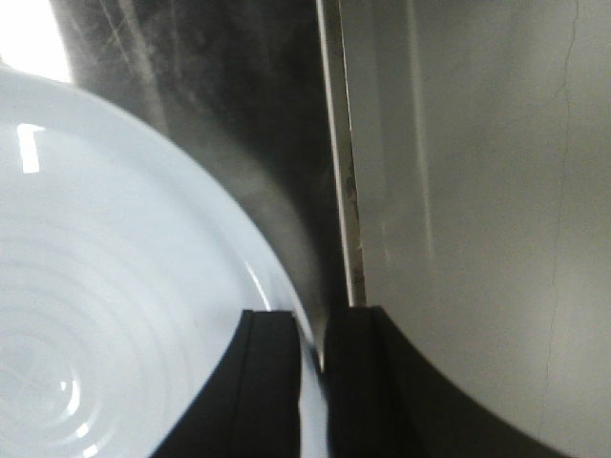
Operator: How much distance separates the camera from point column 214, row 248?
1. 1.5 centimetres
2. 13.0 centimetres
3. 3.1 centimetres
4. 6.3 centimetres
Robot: 2
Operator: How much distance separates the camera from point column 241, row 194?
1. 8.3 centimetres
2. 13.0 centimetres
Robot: 2
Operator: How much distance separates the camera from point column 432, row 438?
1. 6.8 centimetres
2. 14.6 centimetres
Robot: 1
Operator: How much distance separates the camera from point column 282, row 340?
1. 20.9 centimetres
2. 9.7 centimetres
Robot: 2
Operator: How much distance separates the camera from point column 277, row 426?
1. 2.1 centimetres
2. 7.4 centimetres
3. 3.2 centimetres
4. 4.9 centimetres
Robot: 2
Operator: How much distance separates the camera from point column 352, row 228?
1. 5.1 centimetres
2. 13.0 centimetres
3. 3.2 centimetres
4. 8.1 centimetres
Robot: 2
